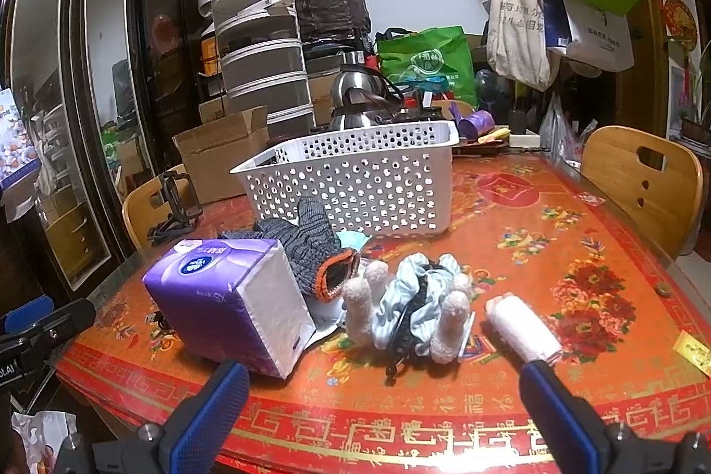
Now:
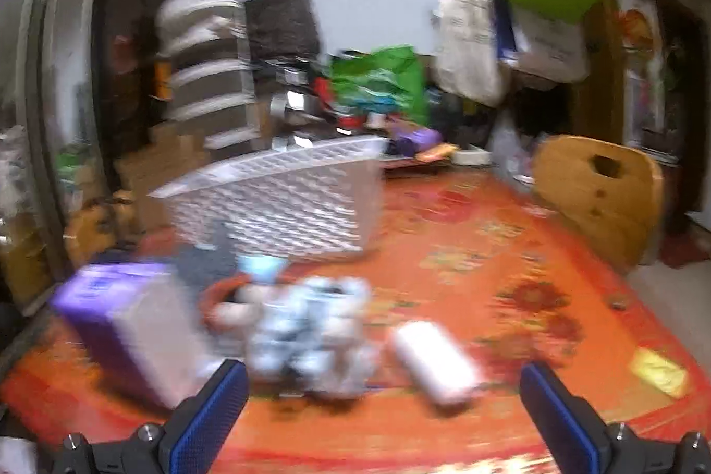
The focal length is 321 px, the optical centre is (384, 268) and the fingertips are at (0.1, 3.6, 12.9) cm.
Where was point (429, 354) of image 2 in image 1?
[522, 325]
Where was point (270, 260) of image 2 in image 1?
[353, 235]
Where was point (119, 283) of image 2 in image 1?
[227, 258]
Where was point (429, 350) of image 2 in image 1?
[522, 321]
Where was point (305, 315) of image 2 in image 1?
[417, 289]
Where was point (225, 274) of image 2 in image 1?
[323, 248]
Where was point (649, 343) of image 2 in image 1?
[689, 328]
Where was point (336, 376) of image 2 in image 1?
[445, 343]
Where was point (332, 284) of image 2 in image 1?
[430, 260]
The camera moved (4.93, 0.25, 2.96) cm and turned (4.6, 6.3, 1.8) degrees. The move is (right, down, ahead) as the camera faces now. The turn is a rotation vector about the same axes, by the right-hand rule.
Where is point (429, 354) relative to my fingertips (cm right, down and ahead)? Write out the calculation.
Same point in image 1: (522, 325)
Lens distortion: too large to triangulate
Estimated depth ≈ 20.2 cm
Right of the camera ≈ 2.9 cm
Down from the camera ≈ 5.6 cm
From the fingertips = (right, down, depth) - fingertips = (2.9, 5.6, 20.2) - (0.1, 3.6, 12.9) = (2.8, 2.0, 7.3) cm
Between the fingers? no
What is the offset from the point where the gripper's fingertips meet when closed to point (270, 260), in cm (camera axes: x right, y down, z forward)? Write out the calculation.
Same point in image 1: (353, 235)
Lens distortion: too large to triangulate
Estimated depth ≈ 33.7 cm
Right of the camera ≈ -12.5 cm
Down from the camera ≈ -0.9 cm
From the fingertips = (right, down, depth) - fingertips = (-12.5, -0.9, 33.7) - (0.1, 3.6, 12.9) = (-12.6, -4.5, 20.8) cm
Between the fingers? no
